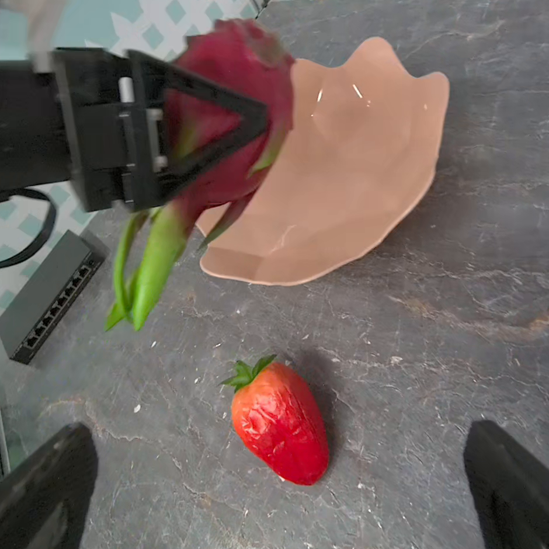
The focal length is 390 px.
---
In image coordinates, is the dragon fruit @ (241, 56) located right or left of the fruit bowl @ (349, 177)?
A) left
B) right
A)
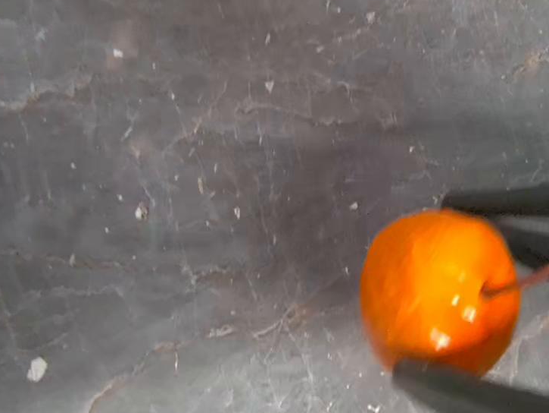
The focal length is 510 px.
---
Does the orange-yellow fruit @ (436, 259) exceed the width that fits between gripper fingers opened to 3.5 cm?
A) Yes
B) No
A)
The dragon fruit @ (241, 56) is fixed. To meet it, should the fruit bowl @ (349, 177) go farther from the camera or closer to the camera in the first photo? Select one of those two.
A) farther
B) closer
B)
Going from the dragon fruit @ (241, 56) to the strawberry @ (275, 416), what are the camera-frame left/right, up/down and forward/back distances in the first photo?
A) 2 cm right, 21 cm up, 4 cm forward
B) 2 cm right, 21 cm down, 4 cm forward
B)
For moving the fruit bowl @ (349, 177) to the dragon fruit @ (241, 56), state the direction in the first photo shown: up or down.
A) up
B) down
A)
